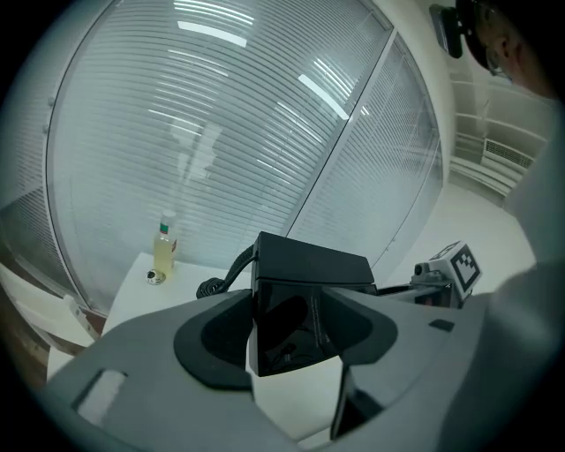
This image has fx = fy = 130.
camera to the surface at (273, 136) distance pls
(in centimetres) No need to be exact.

About 37 cm from the camera.

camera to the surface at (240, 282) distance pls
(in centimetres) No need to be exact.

About 48 cm from the camera.

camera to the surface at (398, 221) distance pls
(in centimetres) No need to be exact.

About 94 cm from the camera.

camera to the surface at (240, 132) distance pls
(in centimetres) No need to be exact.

About 34 cm from the camera.

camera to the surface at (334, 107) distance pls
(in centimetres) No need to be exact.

About 37 cm from the camera.

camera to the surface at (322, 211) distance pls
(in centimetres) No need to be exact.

About 59 cm from the camera.

